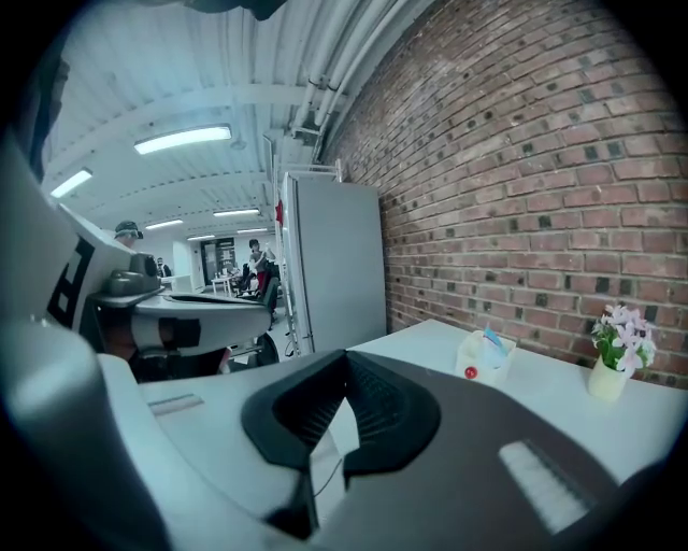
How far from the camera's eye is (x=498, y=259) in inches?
17.15

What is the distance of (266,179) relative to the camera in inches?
103.21

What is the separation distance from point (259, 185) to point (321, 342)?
11.441 feet

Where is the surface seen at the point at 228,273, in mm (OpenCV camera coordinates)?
(-3032, 56, 3602)

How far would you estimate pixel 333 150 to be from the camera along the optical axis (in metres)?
1.59

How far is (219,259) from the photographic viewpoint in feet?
11.50

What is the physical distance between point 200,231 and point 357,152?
13.965 feet

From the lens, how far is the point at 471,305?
542mm

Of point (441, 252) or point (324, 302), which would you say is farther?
point (324, 302)

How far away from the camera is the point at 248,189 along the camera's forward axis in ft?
9.85

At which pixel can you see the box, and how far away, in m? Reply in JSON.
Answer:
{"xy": [476, 357], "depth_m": 0.287}

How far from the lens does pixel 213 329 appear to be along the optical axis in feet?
0.28

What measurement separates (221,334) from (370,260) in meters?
0.85

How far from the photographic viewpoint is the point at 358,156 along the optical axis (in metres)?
1.15

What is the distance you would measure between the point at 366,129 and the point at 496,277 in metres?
1.27

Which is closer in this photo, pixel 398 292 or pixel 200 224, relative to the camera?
pixel 398 292

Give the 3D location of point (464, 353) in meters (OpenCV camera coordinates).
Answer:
(0.281, 0.196, 0.318)

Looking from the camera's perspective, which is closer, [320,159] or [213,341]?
[213,341]
